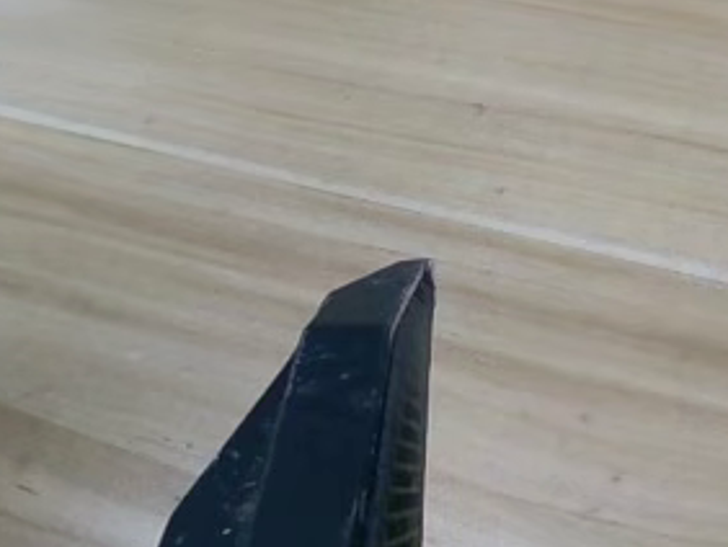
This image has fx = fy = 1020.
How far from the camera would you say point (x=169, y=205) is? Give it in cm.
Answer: Looks like 34.5 cm.
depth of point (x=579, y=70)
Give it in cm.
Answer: It's 32.0 cm away.
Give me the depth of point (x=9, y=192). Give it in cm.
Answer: It's roughly 36.9 cm from the lens.
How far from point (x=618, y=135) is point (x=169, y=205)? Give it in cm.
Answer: That's roughly 14.9 cm.
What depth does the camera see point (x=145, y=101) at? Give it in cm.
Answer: Its depth is about 37.2 cm.
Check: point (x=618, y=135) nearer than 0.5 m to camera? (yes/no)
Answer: Yes
